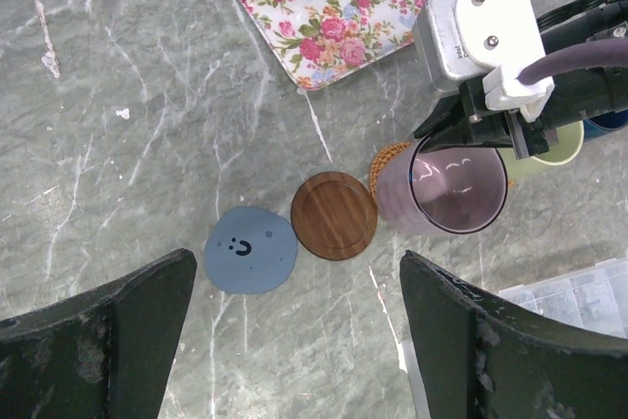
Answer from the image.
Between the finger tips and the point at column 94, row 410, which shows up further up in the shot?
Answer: the finger tips
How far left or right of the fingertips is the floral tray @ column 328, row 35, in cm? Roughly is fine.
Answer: right: 2 centimeters
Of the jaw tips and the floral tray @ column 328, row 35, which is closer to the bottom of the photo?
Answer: the jaw tips
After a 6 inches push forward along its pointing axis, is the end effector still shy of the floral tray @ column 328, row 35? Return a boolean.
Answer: true
